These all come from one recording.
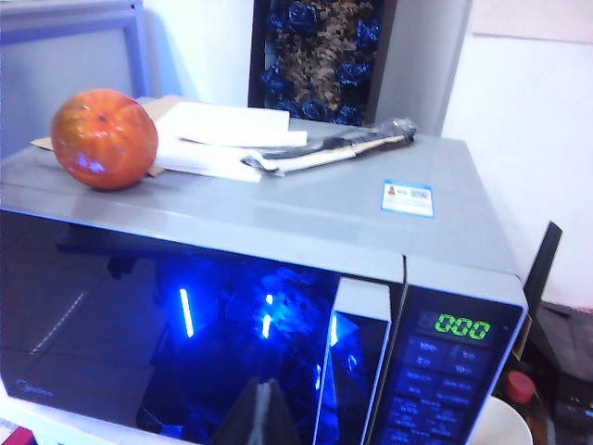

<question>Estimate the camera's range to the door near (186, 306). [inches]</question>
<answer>Judging by eye, the door near (186, 306) is 12.6 inches from the camera.</answer>
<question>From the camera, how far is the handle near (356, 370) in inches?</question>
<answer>In this image, the depth of the handle near (356, 370) is roughly 11.1 inches.</answer>
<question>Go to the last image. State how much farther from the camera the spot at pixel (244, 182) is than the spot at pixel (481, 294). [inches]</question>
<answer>The difference in camera distance, the spot at pixel (244, 182) minus the spot at pixel (481, 294), is 4.3 inches.</answer>
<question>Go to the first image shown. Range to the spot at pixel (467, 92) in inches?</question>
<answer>From the lens, the spot at pixel (467, 92) is about 23.1 inches away.</answer>
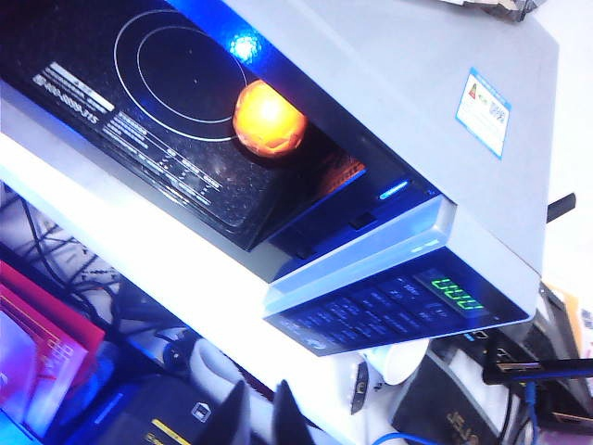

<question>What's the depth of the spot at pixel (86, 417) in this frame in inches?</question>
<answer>The camera is separated from the spot at pixel (86, 417) by 26.5 inches.</answer>
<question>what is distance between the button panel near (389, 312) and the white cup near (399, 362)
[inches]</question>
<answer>The direct distance between the button panel near (389, 312) and the white cup near (399, 362) works out to 6.3 inches.</answer>
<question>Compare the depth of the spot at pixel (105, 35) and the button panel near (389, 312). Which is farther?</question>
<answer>Looking at the spot at pixel (105, 35) and the button panel near (389, 312), the one further back is the spot at pixel (105, 35).</answer>
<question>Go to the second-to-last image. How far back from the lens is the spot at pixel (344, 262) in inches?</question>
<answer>The spot at pixel (344, 262) lies at roughly 11.5 inches from the camera.</answer>
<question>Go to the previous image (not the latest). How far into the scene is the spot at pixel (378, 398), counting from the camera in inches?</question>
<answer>Along the camera's viewing axis, the spot at pixel (378, 398) is 13.3 inches out.</answer>
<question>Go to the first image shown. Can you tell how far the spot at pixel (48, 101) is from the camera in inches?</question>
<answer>The camera is separated from the spot at pixel (48, 101) by 26.0 inches.</answer>
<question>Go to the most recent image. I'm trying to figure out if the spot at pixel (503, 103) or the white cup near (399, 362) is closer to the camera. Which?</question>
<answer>Of the two, the spot at pixel (503, 103) and the white cup near (399, 362), the one nearest the camera is the spot at pixel (503, 103).</answer>
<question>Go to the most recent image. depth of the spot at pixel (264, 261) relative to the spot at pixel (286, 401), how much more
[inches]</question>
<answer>The extra depth of the spot at pixel (264, 261) over the spot at pixel (286, 401) is 12.6 inches.</answer>
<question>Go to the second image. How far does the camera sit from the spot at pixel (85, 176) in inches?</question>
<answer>The distance from the camera to the spot at pixel (85, 176) is 15.7 inches.</answer>
